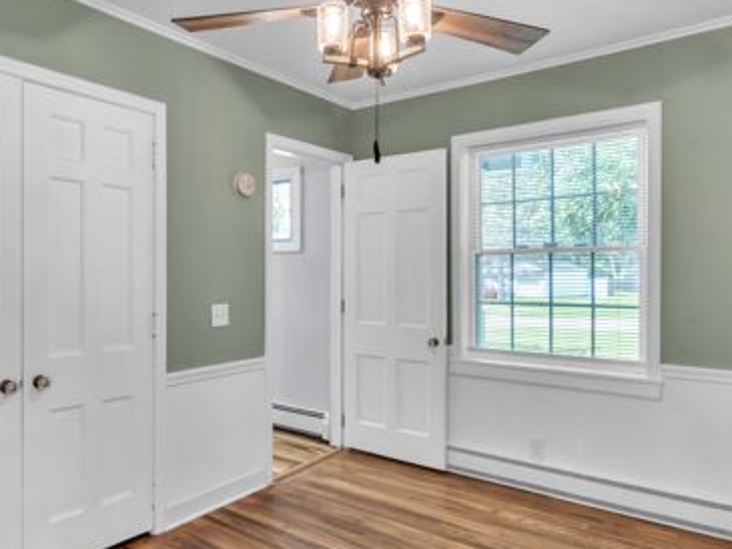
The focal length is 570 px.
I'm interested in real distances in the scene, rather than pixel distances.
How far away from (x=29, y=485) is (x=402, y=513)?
6.19ft

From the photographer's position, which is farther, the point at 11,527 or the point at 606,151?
the point at 606,151

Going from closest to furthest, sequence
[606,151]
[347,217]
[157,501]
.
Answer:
[157,501] → [606,151] → [347,217]

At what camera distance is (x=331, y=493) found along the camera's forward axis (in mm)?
3439

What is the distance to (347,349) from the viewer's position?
4.20 m

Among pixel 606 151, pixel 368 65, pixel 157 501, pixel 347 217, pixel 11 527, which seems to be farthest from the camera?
pixel 347 217

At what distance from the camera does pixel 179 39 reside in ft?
9.69

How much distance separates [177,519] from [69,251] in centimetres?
152

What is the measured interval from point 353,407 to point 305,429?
68cm

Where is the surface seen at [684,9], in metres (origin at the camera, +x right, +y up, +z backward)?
(1.54, 1.29, -2.88)

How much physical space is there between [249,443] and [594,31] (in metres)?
3.02

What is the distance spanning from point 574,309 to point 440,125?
150 centimetres

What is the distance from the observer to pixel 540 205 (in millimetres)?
3624

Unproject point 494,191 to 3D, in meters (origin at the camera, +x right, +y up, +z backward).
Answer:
(0.83, 0.55, -3.81)

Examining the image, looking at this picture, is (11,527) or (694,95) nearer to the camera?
(11,527)

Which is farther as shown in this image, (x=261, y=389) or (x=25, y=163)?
(x=261, y=389)

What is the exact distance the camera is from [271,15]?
1.87 meters

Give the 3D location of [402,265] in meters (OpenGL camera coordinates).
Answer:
(0.24, 0.07, -3.98)

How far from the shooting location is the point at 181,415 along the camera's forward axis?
9.79 ft

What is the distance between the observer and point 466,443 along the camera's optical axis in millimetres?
3827

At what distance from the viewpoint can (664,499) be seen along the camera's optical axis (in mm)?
3179

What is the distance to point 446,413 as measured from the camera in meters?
3.85

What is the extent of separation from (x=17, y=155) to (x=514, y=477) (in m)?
3.25
